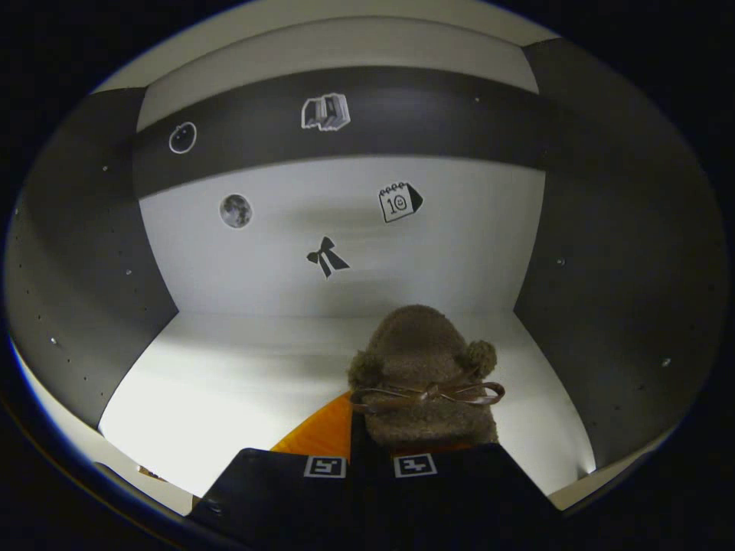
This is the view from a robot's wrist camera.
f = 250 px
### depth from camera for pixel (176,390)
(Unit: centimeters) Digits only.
17

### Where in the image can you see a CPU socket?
Not in view

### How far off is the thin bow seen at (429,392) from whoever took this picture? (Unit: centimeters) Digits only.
9

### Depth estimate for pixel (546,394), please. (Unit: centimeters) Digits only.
16

